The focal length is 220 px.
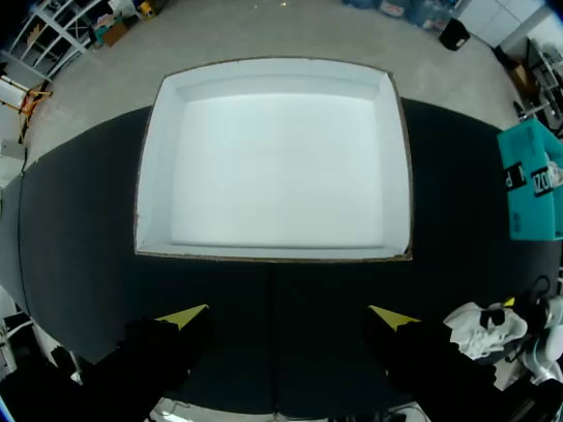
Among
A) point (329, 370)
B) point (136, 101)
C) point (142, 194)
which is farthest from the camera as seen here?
point (136, 101)

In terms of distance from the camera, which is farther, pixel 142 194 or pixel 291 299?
pixel 291 299

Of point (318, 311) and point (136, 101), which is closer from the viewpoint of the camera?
point (318, 311)

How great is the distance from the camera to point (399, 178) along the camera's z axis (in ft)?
0.905

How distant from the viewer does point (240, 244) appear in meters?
0.348

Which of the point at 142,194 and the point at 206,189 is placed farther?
the point at 206,189

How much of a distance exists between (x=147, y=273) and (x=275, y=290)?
0.254 m

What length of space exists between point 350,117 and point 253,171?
20.1 cm

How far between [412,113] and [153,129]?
0.476m

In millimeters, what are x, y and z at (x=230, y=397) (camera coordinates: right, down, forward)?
(-115, 389, 326)

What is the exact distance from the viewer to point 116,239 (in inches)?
14.41

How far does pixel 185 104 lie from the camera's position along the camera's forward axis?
376 millimetres

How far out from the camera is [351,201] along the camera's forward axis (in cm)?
34.7

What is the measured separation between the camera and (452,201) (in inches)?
13.32

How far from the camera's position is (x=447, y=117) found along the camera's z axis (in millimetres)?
354

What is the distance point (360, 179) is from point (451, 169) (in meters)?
0.218

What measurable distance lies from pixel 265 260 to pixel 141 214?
0.627 feet

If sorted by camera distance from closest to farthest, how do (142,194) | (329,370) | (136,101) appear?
(142,194)
(329,370)
(136,101)

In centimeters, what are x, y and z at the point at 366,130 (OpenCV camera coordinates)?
(15.2, -14.8, 35.6)

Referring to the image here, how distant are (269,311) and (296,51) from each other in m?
0.631

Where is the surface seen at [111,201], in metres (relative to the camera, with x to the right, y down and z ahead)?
(-0.376, -0.030, 0.375)

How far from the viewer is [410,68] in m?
0.445

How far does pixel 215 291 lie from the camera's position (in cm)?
34.6
